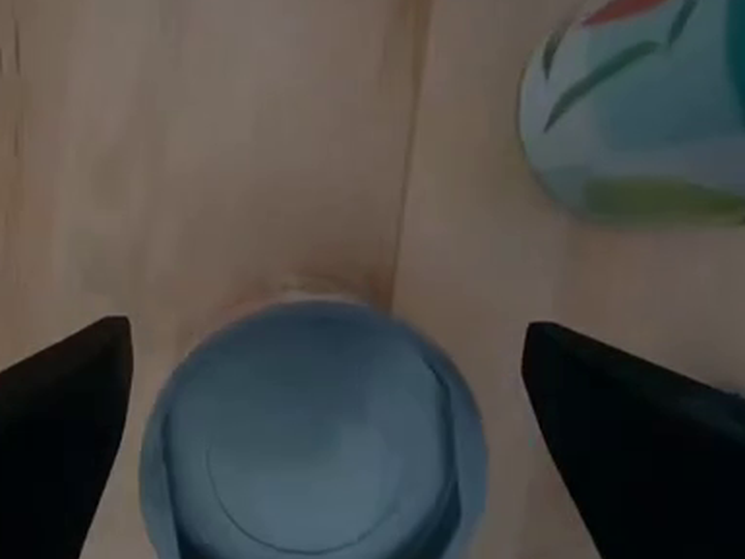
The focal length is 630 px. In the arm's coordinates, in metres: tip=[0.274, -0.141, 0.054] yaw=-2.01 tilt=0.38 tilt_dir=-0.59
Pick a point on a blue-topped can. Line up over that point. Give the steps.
Blue-topped can: pixel (314, 445)
Going straight down, the gripper lands at: (342, 357)
Gap right in the picture: about -0.005 m
Gap up in the picture: about -0.016 m
Picture right, in the arm's axes = (cos(yaw), sin(yaw)) = (cos(-2.01), sin(-2.01)) = (-0.425, -0.905)
Picture up, in the arm's axes = (-sin(yaw), cos(yaw)) = (0.905, -0.425)
Move = gap right * picture right + gap up * picture up = -0.005 * (-0.425, -0.905) + (-0.016) * (0.905, -0.425) = (-0.012, 0.011) m
Target = tip + move = (0.274, -0.141) + (-0.012, 0.011) = (0.262, -0.130) m
Length of the move = sqrt((-0.012)^2 + 0.011^2) = 0.016 m
Lined up already (within 0.02 m)? 0.016 < 0.02, so yes
